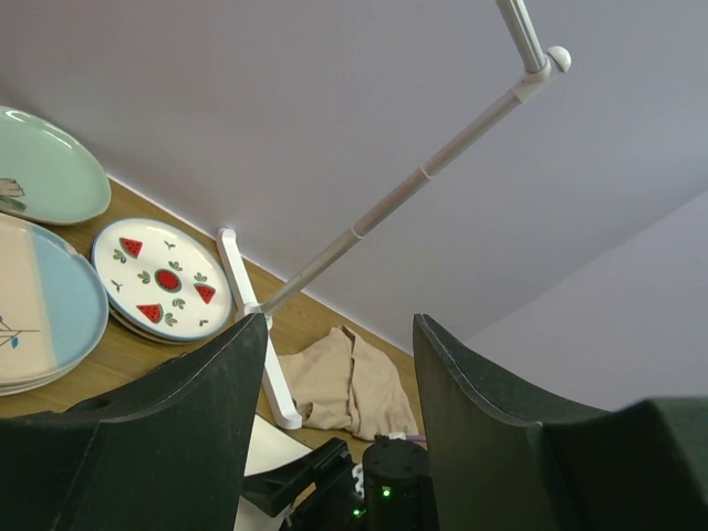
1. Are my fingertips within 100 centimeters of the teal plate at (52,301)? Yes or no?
Yes
